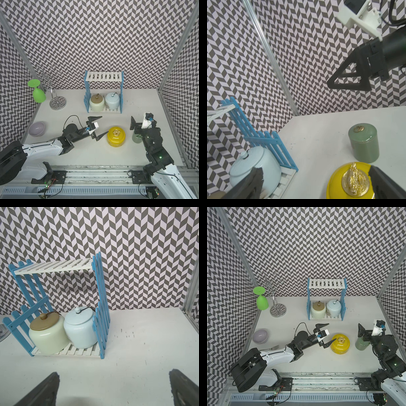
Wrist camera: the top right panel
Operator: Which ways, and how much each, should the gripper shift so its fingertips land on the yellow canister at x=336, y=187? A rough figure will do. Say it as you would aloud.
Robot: five centimetres right, fourteen centimetres down, six centimetres forward
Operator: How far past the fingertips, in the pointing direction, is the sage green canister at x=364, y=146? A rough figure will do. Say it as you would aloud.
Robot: seventeen centimetres
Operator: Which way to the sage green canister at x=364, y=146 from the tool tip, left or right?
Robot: right
